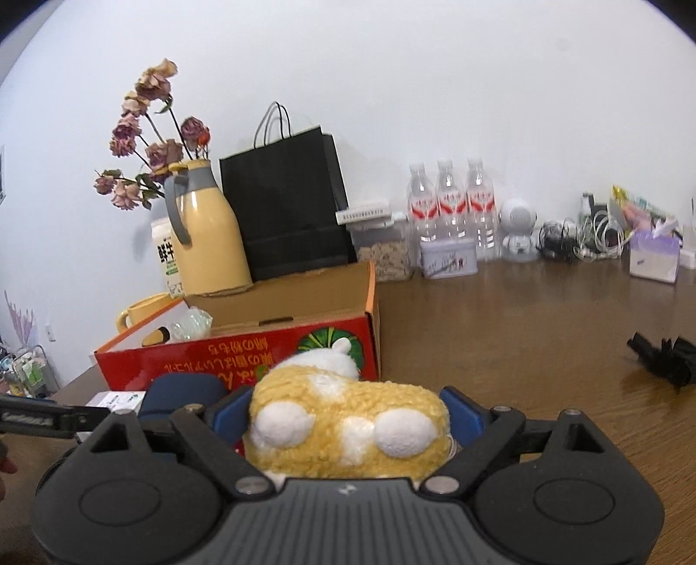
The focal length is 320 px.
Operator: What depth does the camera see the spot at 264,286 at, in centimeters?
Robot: 48.4 centimeters
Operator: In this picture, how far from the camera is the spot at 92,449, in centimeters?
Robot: 5.9 centimeters
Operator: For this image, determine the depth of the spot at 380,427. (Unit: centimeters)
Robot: 10.0 centimeters
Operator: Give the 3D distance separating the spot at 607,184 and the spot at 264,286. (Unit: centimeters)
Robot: 80.9 centimeters
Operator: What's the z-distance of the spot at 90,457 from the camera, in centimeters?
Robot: 5.1 centimeters
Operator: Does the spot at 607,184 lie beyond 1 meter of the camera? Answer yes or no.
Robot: no
